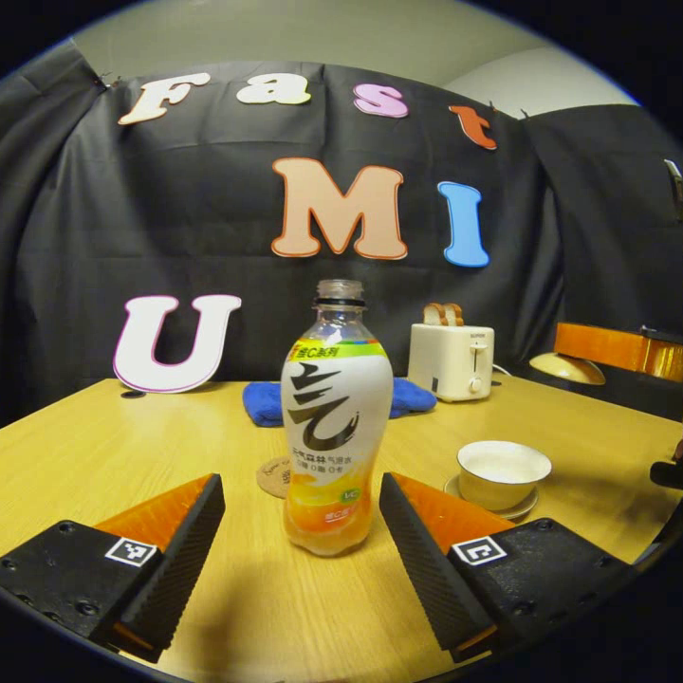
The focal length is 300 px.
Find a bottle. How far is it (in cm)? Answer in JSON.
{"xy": [338, 380], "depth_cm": 14.0}
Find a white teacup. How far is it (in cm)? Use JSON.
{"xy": [503, 466], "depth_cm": 21.2}
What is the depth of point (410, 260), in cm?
72.3
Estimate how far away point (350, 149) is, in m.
0.692
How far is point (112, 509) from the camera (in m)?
0.204
